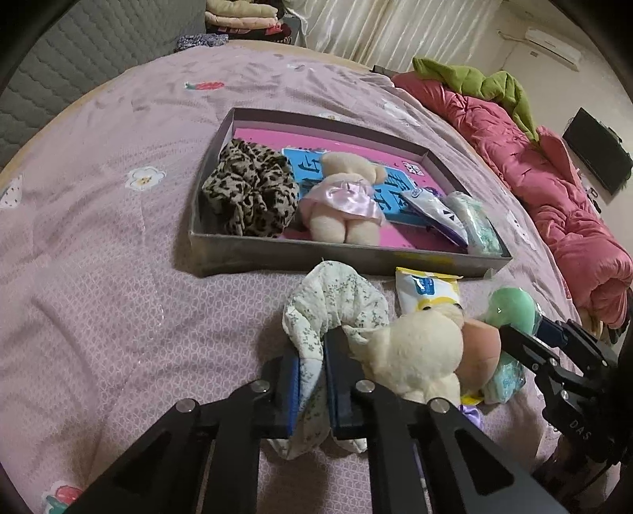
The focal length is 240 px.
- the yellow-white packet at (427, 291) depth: 157 mm
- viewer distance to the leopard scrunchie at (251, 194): 149 mm
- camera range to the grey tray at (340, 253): 143 mm
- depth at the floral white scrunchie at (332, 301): 120 mm
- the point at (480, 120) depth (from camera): 625 mm
